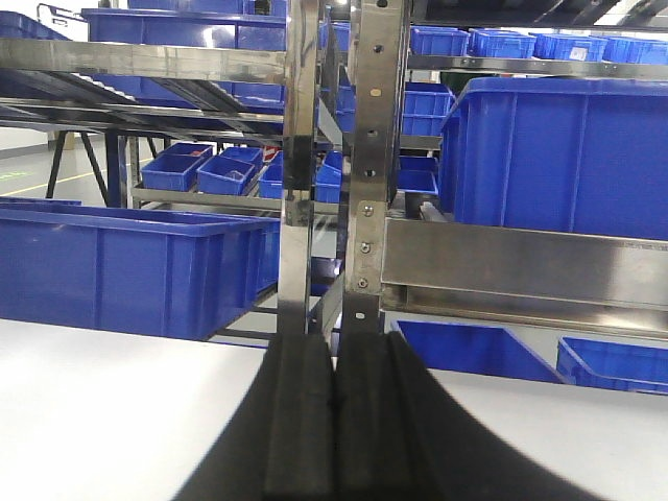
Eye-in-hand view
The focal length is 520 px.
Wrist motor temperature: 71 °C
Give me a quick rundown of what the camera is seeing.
A metal rack or frame with shiny uprights and horizontal beams stands behind a white surface. Blue containers of various sizes sit on and around it, including large ones at left and right. A dark, blurry shape, probably the gripper, sticks up from the bottom center.
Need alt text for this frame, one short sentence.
Blue containers on and around a metal rack, seen over a white surface.
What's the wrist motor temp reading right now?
71 °C
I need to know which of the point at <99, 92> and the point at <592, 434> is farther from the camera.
The point at <99, 92>
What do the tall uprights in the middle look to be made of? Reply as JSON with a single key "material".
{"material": "metal"}
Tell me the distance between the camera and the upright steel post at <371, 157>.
649 mm
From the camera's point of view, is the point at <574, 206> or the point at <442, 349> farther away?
The point at <442, 349>
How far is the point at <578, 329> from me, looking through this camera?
536 mm
